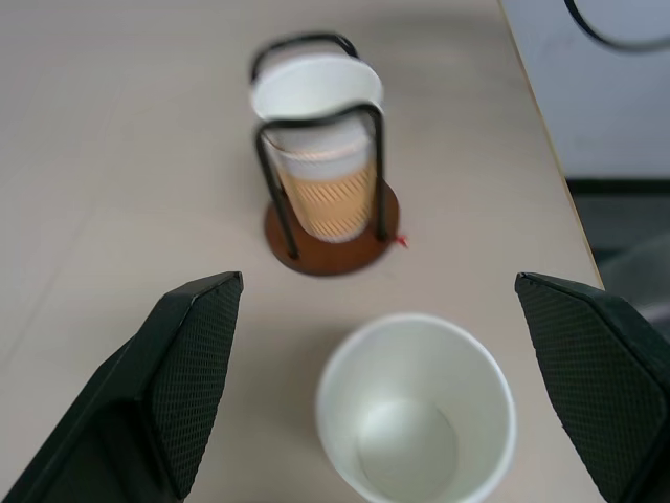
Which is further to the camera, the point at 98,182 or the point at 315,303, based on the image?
the point at 98,182

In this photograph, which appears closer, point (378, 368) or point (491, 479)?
point (491, 479)

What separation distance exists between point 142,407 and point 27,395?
0.302 metres

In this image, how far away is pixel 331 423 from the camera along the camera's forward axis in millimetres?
184

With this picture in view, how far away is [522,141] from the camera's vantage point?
1.224 ft

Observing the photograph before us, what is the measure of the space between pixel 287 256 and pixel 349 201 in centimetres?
7.1

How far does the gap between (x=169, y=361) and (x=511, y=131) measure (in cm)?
39.1

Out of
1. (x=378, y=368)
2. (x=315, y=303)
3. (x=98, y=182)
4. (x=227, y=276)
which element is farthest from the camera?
(x=98, y=182)

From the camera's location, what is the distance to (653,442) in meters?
0.061

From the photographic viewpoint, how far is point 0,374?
0.294 m

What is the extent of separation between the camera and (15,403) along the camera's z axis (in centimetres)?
28.1

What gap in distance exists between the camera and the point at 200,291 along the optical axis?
0.258 feet

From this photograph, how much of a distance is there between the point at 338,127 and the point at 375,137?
3.0cm

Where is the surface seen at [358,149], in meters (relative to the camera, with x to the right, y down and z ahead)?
(0.013, -0.060, 0.239)

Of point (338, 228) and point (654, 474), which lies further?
point (338, 228)

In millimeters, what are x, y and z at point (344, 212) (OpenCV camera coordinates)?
(6, -28, 283)

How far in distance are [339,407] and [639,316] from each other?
15.2 cm

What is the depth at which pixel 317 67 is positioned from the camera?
10.33 inches

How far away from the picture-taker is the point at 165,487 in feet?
0.218

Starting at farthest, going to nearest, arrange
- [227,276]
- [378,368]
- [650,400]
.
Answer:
[378,368]
[227,276]
[650,400]

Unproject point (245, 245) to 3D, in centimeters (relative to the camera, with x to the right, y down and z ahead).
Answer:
(-7.2, -0.6, 33.2)

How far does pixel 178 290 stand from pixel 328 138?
16.1 centimetres

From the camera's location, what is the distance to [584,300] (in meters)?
0.076
